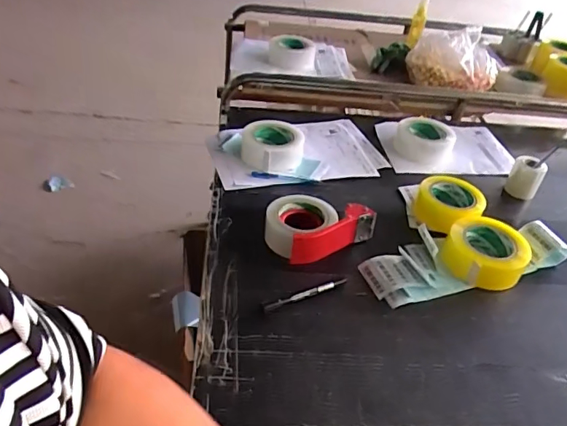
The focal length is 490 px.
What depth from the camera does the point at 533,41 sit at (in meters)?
1.477

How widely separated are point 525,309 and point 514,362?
0.362 ft

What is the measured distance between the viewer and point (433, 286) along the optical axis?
2.448ft

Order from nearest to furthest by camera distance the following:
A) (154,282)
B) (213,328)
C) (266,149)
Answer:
(213,328) → (266,149) → (154,282)

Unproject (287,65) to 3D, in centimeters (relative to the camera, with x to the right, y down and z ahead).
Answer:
(1.0, -37.9, 125.7)

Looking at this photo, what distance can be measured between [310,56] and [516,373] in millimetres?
887

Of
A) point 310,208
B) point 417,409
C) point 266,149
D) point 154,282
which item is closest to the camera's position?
point 417,409

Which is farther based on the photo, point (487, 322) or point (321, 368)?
point (487, 322)

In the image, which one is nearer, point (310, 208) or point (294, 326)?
point (294, 326)

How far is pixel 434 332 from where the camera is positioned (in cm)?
69.0

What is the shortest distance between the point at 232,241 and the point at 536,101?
896 millimetres

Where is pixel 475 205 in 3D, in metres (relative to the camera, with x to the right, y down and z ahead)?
(0.334, -0.013, 0.852)

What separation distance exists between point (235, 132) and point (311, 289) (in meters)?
0.452

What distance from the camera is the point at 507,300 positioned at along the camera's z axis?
75.9cm

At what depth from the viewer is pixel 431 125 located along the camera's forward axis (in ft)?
3.530

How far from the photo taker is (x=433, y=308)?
2.382ft

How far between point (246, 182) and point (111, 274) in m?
1.232

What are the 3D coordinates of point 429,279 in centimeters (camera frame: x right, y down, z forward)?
(22.4, 10.2, 74.9)

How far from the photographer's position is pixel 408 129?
1.070 metres

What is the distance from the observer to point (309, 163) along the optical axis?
0.986 metres

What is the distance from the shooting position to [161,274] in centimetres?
187.4

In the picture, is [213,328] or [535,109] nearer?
[213,328]

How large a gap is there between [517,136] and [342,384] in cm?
98.8
